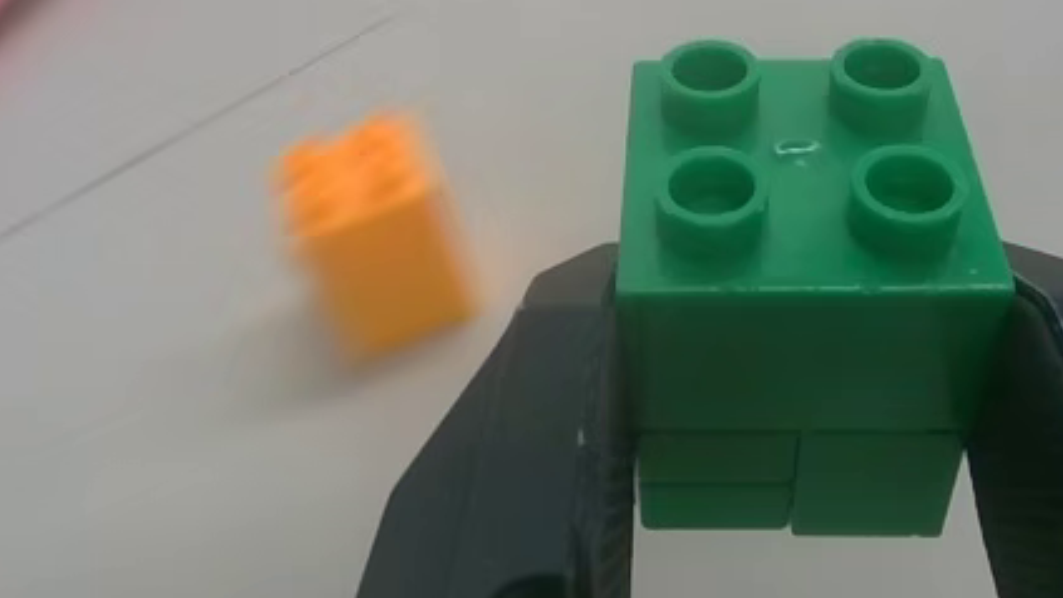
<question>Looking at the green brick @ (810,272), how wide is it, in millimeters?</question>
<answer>30 mm.</answer>
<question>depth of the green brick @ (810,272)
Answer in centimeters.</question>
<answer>7.5 cm.</answer>
